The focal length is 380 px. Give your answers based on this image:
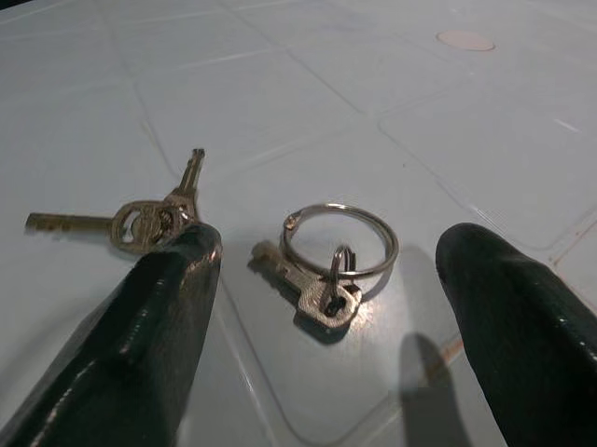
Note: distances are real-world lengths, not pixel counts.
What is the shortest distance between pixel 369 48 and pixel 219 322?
0.224 metres

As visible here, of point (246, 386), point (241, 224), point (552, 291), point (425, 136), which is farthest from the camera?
point (425, 136)

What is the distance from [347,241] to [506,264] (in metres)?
0.063

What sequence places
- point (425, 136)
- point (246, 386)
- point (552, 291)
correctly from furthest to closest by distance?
point (425, 136), point (246, 386), point (552, 291)

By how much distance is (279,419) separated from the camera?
0.295 feet

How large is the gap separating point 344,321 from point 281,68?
17.3 cm

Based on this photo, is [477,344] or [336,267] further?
[336,267]

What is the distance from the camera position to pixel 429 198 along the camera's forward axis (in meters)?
0.152

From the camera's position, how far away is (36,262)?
11.7 centimetres

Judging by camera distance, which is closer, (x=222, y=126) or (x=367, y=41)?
(x=222, y=126)

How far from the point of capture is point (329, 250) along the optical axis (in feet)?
0.422

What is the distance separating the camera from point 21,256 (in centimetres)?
11.8

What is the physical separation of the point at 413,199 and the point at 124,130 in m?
0.129

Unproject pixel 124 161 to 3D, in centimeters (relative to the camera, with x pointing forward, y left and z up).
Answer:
(15.4, 7.1, 2.3)

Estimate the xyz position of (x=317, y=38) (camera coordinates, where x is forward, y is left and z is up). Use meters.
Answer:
(0.271, -0.014, 0.129)

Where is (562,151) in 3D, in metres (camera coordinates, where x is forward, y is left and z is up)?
(0.184, -0.129, 0.033)

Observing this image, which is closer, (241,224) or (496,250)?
(496,250)

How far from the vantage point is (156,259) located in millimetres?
75

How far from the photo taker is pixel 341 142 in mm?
177

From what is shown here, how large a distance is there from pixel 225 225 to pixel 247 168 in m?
0.034

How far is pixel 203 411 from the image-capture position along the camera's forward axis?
3.52 inches

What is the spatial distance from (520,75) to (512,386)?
0.783ft

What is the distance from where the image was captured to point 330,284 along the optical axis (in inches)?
4.21
